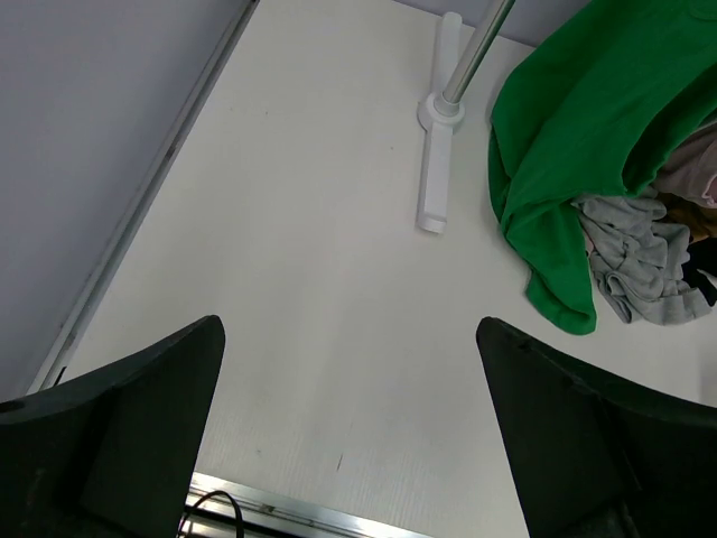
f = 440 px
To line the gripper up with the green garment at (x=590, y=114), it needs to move 227 millimetres to the right.
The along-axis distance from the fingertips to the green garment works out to 313 millimetres.
